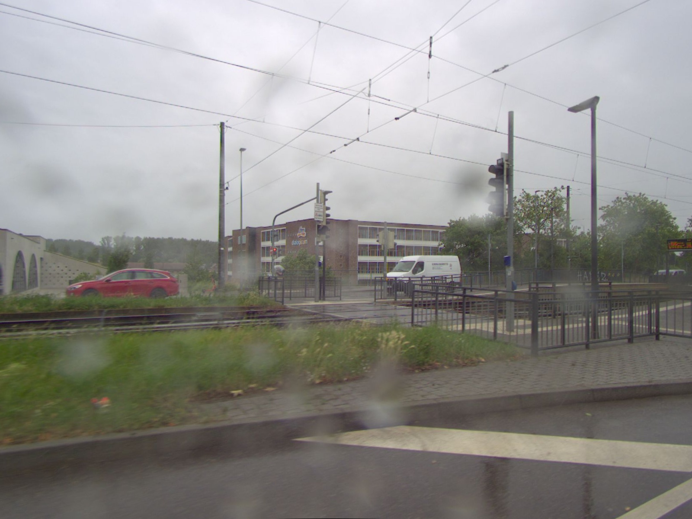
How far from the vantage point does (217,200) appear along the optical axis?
30.8 m

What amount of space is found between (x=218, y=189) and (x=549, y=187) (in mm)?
38439

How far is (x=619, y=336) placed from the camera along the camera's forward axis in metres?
8.22

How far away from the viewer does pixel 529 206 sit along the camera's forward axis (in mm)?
54334

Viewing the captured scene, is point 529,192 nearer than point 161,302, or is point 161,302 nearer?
point 161,302

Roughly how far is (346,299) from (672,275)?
34.4 metres

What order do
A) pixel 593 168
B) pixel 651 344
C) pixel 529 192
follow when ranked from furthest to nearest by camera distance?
pixel 529 192 > pixel 593 168 > pixel 651 344

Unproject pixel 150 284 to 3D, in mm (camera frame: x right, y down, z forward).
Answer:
(-8704, 1069, 18671)

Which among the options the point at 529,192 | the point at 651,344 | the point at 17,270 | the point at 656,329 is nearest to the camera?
the point at 651,344

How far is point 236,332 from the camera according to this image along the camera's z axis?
598 centimetres

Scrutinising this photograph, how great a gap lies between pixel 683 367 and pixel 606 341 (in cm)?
189

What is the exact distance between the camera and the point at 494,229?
161 feet

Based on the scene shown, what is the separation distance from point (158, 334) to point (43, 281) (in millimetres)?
12212

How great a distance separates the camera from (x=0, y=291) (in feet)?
43.8

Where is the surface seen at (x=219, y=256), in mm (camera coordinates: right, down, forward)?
(-9306, -226, 30847)

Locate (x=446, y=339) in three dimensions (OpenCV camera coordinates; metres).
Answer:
(1.47, 1.13, 6.30)

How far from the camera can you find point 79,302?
1133 cm

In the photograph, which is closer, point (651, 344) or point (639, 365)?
point (639, 365)

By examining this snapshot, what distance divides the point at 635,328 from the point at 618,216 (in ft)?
200

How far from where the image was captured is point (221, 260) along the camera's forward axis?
101 ft

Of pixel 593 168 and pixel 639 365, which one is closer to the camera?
pixel 639 365

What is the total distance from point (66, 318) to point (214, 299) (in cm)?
426

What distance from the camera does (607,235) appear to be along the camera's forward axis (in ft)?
202
